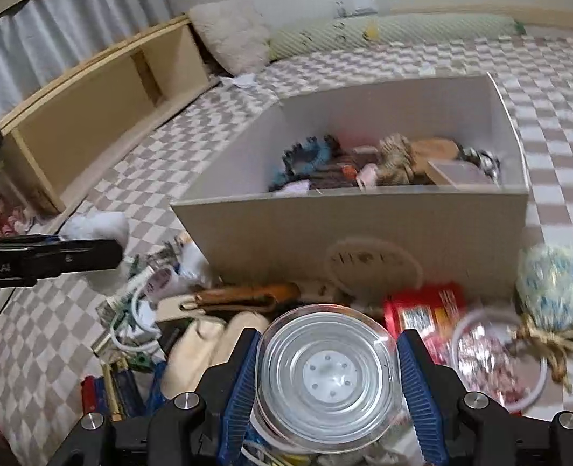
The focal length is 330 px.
Taking 10 cm as the threshold, is the white cloth at 96,224 beyond it from the camera? Answer: Yes.
Between the red packet at 425,308 and the bow at 559,341, what's closest to the camera? Answer: The bow.
Give me the range from the camera to the wooden headboard shelf at 102,119. Answer: 98.8 cm.
Taking 11 cm as the threshold, is the box at 349,227 beyond it from the camera? Answer: Yes.
